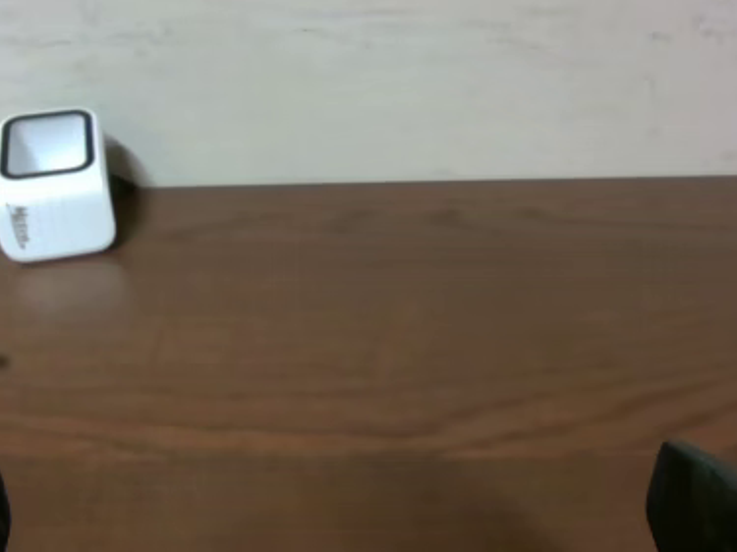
How far are the pincers' tips from the scanner, in millimetres? Just the number.

445

